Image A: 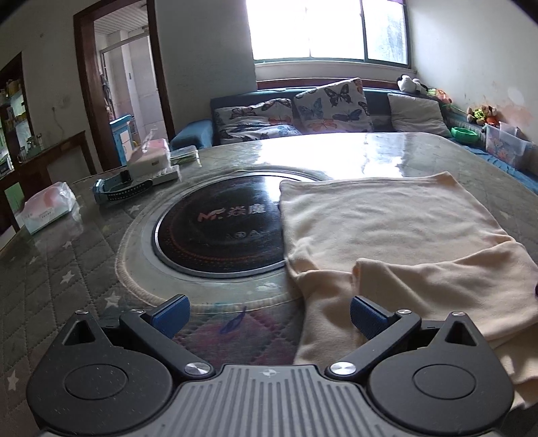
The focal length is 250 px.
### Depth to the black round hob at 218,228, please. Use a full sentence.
The camera sees the black round hob at 218,228 at a depth of 29.6 cm.

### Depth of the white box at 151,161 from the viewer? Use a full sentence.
By my estimate, the white box at 151,161 is 44.1 cm from the camera.

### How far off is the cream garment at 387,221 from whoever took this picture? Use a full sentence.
Measured from the camera, the cream garment at 387,221 is 26.0 cm away.

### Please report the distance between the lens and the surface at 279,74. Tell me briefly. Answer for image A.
The surface at 279,74 sits 229.4 cm from the camera.

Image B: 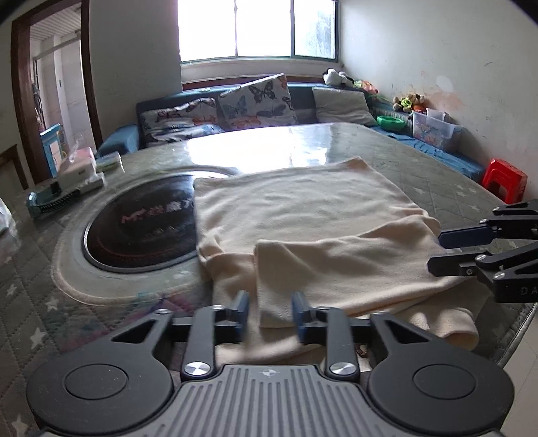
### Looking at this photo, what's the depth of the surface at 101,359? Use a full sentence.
The distance between the lens and the surface at 101,359 is 5.5 cm.

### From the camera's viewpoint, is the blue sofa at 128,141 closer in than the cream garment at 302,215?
nope

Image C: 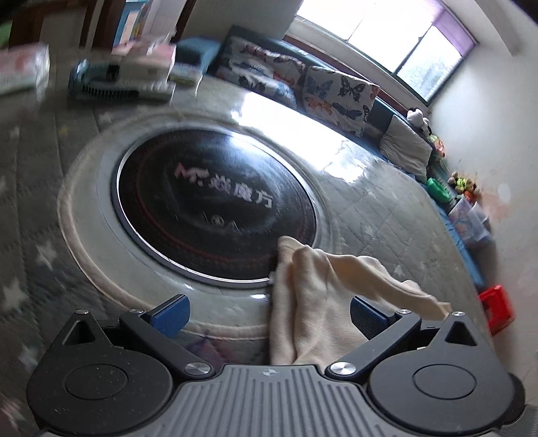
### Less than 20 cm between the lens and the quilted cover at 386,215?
nope

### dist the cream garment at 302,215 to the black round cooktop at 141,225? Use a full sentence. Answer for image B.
The distance of the cream garment at 302,215 from the black round cooktop at 141,225 is about 20.4 cm.

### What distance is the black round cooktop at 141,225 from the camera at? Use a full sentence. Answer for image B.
The depth at the black round cooktop at 141,225 is 29.3 cm.

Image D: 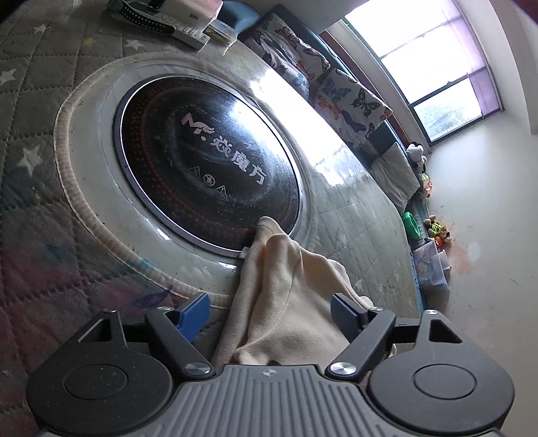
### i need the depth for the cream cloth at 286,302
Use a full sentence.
From the viewpoint of this photo, the cream cloth at 286,302 is 19.8 cm away.

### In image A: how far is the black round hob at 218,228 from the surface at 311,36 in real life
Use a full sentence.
The Euclidean distance from the surface at 311,36 to the black round hob at 218,228 measures 297.8 cm.

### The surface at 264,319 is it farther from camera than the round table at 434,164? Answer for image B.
nope

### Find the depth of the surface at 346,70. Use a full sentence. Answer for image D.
The z-distance from the camera to the surface at 346,70 is 161.6 cm.

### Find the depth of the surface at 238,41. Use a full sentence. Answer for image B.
Along the camera's viewing axis, the surface at 238,41 is 220.8 cm out.

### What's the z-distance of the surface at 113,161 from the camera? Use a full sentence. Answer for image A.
The distance from the camera to the surface at 113,161 is 212.9 cm.

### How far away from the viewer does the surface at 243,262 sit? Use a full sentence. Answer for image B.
The distance between the lens and the surface at 243,262 is 19.9 cm.

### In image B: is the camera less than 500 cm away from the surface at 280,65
yep

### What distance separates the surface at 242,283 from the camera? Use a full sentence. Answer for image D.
The surface at 242,283 lies at roughly 18.4 cm from the camera.

